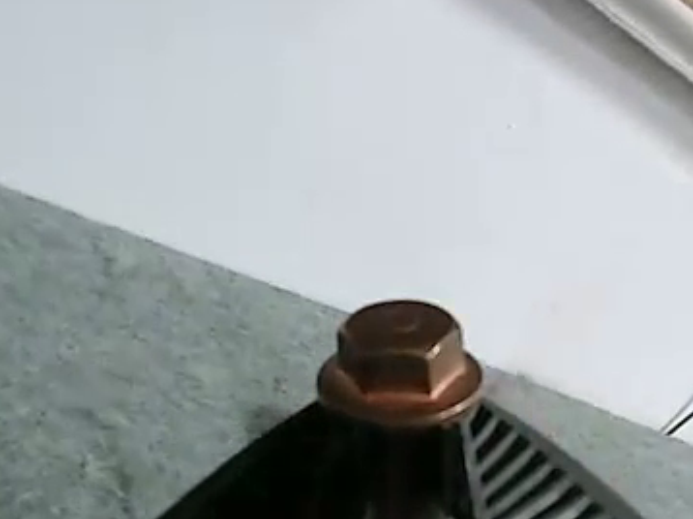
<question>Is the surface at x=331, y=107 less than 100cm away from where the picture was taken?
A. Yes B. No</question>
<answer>A.</answer>
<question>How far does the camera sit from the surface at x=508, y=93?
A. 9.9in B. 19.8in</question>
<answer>B.</answer>
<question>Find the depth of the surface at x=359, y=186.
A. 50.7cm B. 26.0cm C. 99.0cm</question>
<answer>A.</answer>
